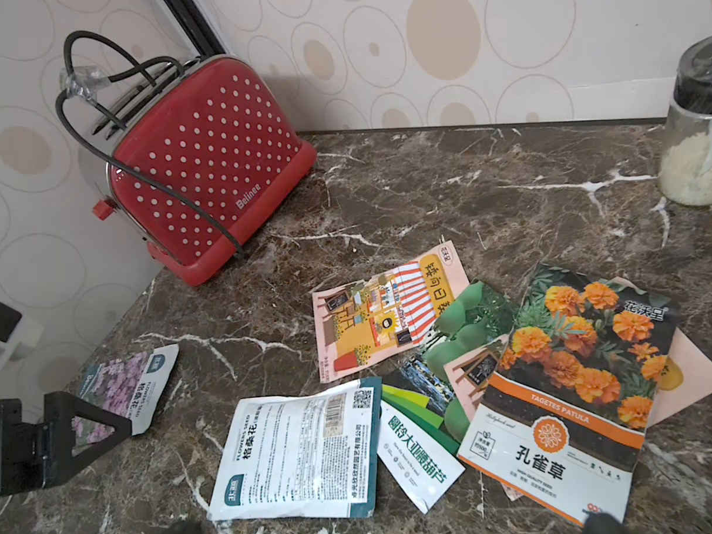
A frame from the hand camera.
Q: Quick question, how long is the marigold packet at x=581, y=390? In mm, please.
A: 171 mm
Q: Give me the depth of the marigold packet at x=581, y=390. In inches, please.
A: 12 in
